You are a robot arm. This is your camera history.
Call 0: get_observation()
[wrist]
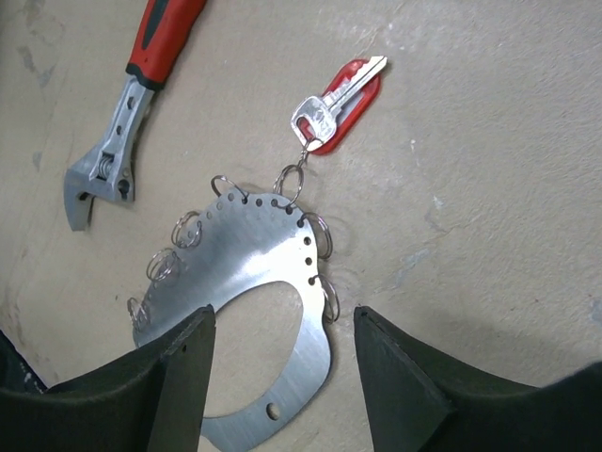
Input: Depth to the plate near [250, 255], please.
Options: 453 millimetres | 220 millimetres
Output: 220 millimetres
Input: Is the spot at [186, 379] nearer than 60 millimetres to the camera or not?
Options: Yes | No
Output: No
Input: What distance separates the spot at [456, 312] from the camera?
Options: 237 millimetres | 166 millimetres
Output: 166 millimetres
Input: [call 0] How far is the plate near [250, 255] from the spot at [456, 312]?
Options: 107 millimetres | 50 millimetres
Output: 107 millimetres
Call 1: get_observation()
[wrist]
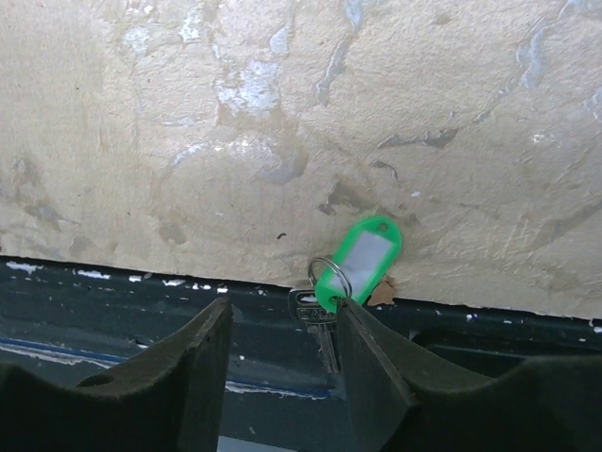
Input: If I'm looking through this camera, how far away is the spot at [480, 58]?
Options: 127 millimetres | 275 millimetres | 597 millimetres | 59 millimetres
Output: 127 millimetres
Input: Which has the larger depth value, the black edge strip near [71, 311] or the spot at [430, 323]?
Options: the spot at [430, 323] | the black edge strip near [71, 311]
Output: the black edge strip near [71, 311]
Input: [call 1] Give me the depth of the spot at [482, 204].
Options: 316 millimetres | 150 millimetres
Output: 150 millimetres
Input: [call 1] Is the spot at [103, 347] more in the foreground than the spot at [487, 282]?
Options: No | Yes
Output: No
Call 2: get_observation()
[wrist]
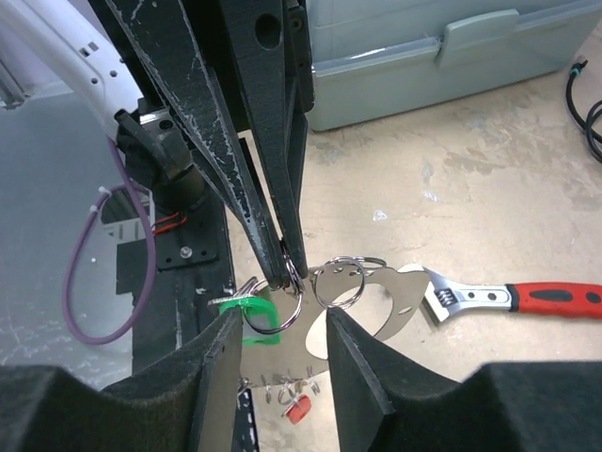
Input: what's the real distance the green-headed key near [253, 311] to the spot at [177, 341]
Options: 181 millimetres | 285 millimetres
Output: 285 millimetres
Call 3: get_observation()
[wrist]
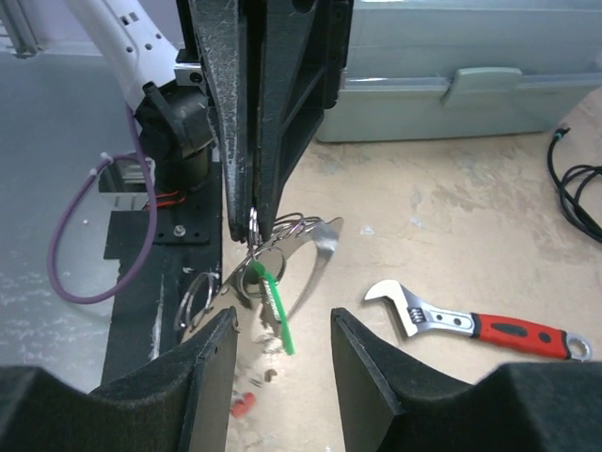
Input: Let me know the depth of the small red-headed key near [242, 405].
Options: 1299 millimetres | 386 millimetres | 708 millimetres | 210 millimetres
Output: 386 millimetres
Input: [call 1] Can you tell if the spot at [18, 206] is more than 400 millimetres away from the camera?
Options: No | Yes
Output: No
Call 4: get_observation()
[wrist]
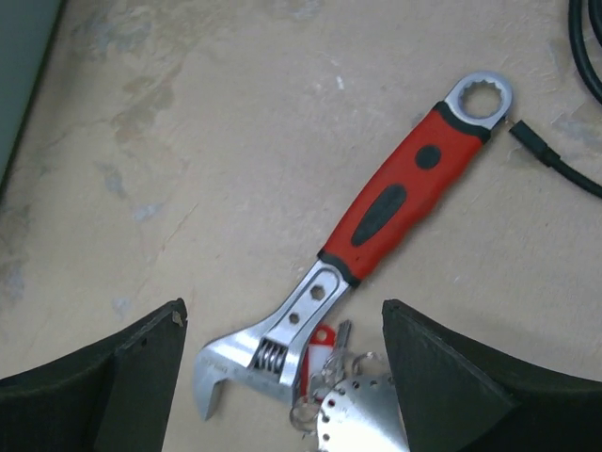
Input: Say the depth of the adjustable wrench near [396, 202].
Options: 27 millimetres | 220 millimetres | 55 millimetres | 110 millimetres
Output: 220 millimetres
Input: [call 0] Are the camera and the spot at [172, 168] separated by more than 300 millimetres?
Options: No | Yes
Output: No
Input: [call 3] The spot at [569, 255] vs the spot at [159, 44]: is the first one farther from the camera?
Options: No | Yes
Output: Yes
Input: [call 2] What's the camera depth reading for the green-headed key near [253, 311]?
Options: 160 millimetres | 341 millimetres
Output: 160 millimetres
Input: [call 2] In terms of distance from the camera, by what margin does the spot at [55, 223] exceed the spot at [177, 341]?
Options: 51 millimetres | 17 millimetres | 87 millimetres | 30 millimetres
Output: 87 millimetres
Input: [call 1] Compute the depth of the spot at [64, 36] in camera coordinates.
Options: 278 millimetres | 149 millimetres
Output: 149 millimetres
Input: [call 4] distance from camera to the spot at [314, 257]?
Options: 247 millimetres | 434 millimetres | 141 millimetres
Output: 247 millimetres
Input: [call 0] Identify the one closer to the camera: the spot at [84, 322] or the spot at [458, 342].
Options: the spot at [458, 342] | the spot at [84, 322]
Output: the spot at [458, 342]
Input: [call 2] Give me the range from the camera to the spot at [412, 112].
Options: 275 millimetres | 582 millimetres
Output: 582 millimetres
